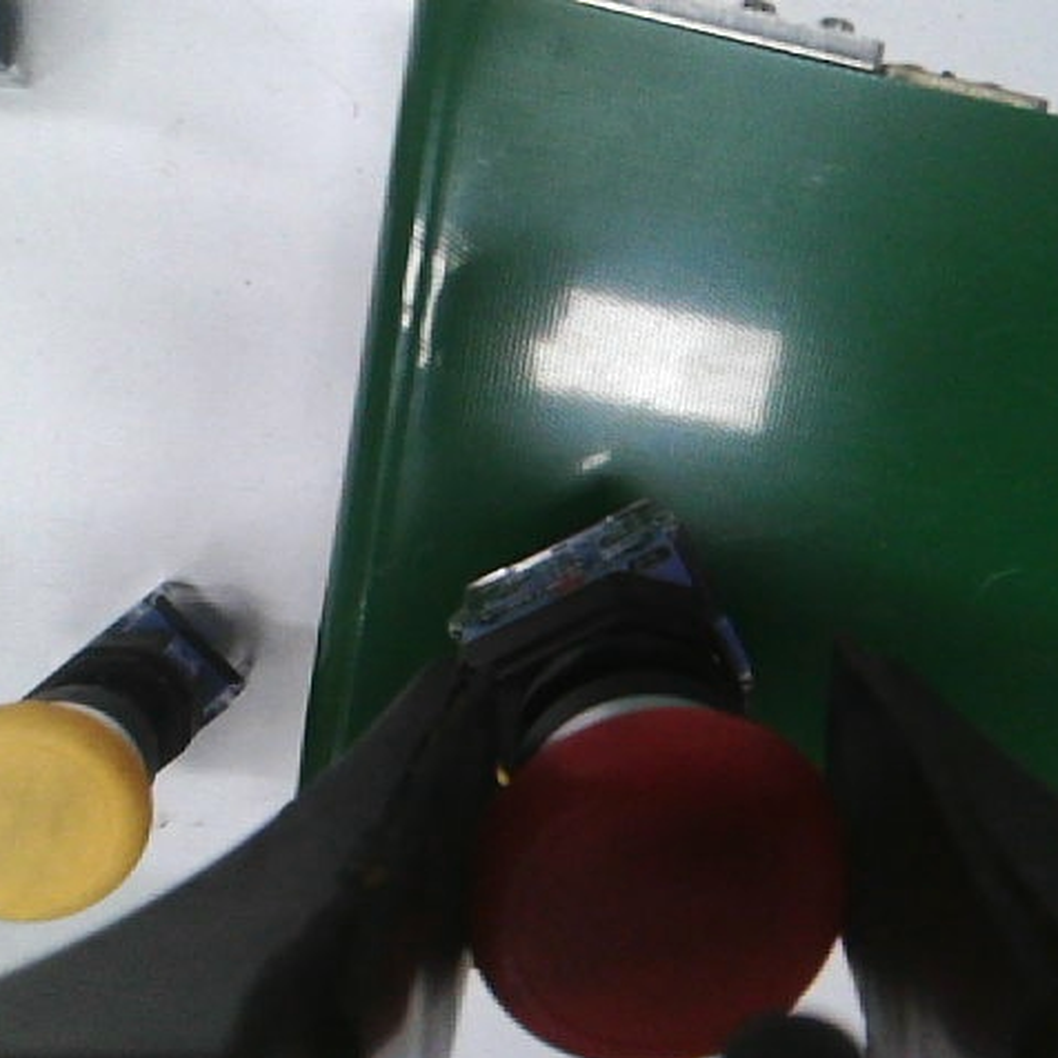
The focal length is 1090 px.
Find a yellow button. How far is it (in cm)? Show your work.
Location: (45, 779)
Opposite edges: (47, 703), (47, 916)
Span in pixels = 916 - 703 = 213 px
True span: about 3.6 cm
Depth = focal length * true span / span in pixels = 1090 * 3.6 / 213 = 18.4 cm
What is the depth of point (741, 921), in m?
0.107
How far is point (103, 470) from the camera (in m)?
0.246
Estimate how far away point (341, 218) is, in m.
0.244
